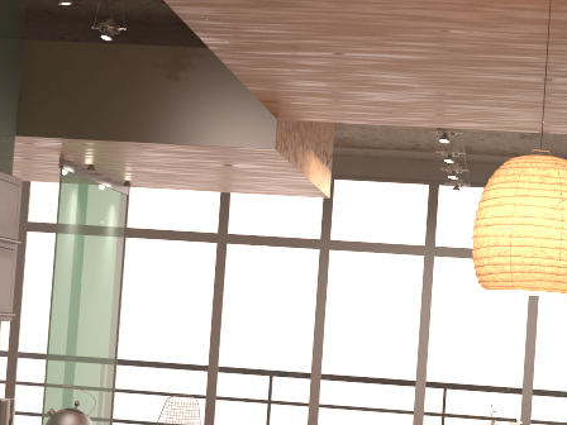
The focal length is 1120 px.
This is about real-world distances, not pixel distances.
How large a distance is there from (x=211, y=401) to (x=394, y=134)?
10.4ft

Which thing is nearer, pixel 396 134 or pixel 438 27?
pixel 438 27

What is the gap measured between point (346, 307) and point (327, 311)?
189 mm

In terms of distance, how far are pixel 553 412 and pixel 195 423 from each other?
11.2 feet

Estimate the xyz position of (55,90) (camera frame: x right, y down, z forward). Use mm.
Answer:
(-1333, -709, 6815)

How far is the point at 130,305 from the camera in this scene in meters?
11.2

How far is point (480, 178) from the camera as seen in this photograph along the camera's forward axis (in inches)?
419

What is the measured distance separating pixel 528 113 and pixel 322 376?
5.47 metres

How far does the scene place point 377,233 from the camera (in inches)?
425

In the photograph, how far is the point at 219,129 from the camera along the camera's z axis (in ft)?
21.7

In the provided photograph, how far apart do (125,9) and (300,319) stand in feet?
15.6

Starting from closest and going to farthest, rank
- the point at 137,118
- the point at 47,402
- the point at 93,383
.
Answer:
the point at 137,118 < the point at 47,402 < the point at 93,383

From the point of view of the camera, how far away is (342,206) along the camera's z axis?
1089cm

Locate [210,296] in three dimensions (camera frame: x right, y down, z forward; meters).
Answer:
(-0.71, 0.83, 11.03)

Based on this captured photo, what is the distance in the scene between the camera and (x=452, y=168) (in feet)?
29.7

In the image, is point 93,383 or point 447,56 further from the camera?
point 93,383

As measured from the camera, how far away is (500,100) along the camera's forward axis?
5.53 metres

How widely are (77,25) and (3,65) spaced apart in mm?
776

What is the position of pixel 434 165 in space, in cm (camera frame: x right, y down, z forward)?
(145, -46, 1073)

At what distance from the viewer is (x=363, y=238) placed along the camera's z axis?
10821 mm

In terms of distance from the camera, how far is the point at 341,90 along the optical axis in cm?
563

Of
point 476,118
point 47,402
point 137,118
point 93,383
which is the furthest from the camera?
point 93,383
